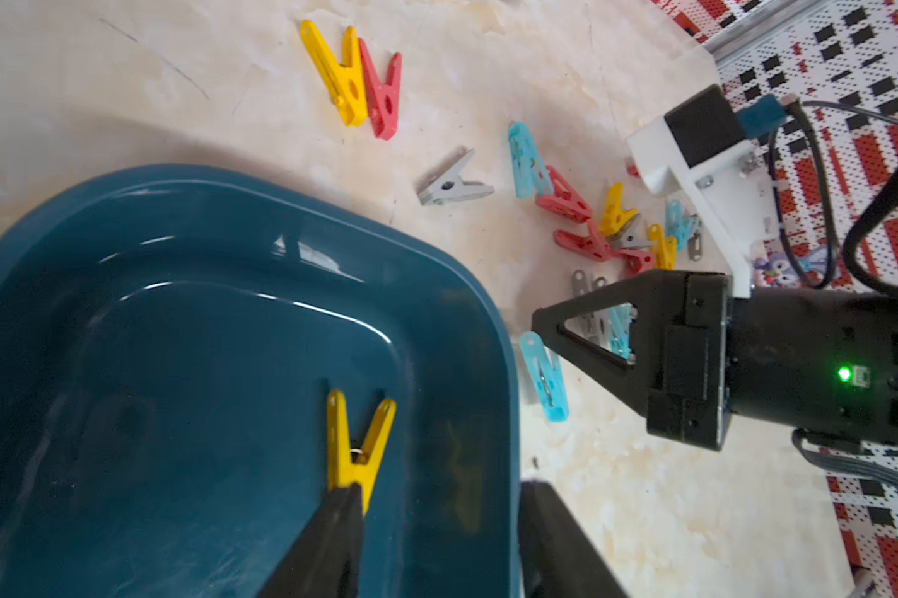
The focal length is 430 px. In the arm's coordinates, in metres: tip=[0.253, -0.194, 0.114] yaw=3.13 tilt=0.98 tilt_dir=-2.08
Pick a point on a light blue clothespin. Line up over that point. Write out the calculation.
Light blue clothespin: pixel (545, 377)
Where the gripper would land: (294, 474)
Offset right in the picture: about 0.148 m
Offset up in the picture: about 0.045 m
Picture right, in the arm's axes = (cos(yaw), sin(yaw)) = (cos(3.13), sin(3.13)) = (-1.000, 0.012)
Picture up, in the arm's axes = (-sin(yaw), cos(yaw)) = (-0.012, -1.000)
Move = offset right * picture right + offset up * picture up = 0.148 * (-1.000, 0.012) + 0.045 * (-0.012, -1.000) = (-0.149, -0.043) m
New position = tip + move = (0.253, -0.194) + (-0.149, -0.043) = (0.104, -0.237) m
Length of the move = sqrt((-0.149)^2 + (-0.043)^2) = 0.155 m
Lined up to begin with (within 0.02 m)? 0.155 >= 0.02, so no
